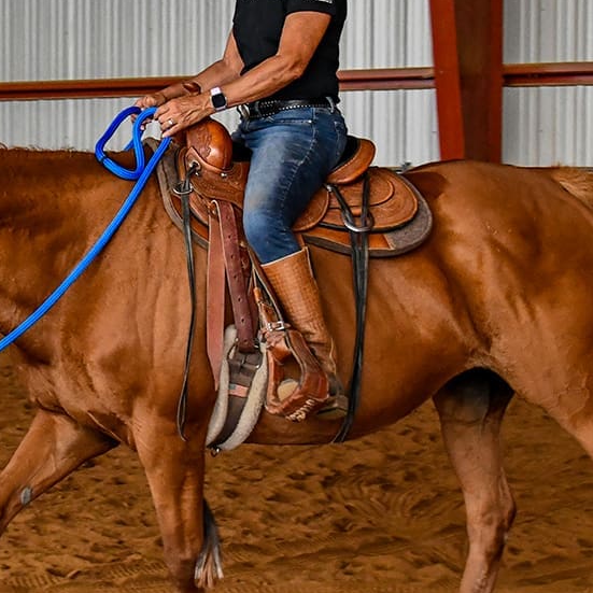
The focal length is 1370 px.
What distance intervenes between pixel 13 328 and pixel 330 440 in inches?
42.3

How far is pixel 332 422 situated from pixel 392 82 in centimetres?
822

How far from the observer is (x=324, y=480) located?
279 inches

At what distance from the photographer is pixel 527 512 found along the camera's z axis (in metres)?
6.55

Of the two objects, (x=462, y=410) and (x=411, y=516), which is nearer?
(x=462, y=410)

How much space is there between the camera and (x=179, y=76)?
42.0 ft

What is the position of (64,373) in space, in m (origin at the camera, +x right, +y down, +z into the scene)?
(-0.67, 0.23, 3.96)

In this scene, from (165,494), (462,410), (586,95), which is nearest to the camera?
(165,494)

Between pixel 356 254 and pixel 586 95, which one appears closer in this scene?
pixel 356 254

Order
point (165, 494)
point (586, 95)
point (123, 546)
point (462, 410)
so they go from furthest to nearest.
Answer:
point (586, 95), point (123, 546), point (462, 410), point (165, 494)

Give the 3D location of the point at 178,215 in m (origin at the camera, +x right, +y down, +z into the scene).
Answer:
(-0.35, -0.24, 4.06)

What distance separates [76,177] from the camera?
409cm

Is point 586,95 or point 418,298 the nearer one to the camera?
point 418,298

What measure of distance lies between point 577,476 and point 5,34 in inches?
341

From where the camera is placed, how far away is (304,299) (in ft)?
13.1

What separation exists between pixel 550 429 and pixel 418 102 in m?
4.58

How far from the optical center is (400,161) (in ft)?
39.4

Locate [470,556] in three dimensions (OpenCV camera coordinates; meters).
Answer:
(0.57, 0.85, 4.55)

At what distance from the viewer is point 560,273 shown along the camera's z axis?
4.43 meters

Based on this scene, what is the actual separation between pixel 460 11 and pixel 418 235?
23.7ft

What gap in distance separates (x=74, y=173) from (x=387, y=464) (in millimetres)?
3796

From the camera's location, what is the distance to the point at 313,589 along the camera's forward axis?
5.33 metres

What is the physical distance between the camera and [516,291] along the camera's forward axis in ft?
14.4
